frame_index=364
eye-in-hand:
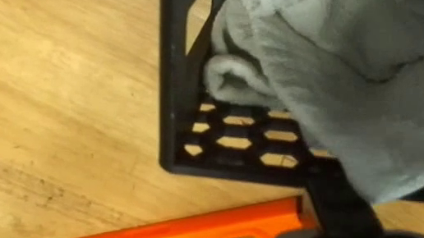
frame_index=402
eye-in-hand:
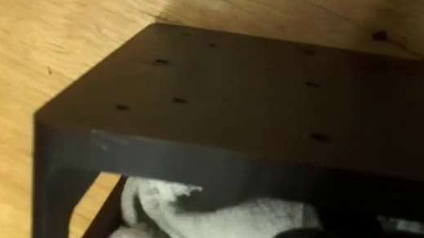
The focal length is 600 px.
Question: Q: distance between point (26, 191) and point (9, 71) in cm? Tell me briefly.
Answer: Somewhere around 6.0 cm.

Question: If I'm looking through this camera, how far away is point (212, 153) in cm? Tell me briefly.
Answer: It's 13.7 cm away.

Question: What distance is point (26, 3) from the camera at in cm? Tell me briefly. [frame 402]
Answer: Its depth is about 27.0 cm.

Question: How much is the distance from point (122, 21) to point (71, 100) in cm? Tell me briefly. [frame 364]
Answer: ~5.4 cm

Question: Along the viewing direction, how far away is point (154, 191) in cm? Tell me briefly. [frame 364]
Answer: Approximately 34.4 cm.

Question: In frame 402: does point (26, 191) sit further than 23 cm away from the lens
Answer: Yes

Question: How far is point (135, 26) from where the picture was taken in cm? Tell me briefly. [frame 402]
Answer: Looks like 26.7 cm.

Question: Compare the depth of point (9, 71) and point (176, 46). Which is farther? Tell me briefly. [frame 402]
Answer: It would be point (9, 71).

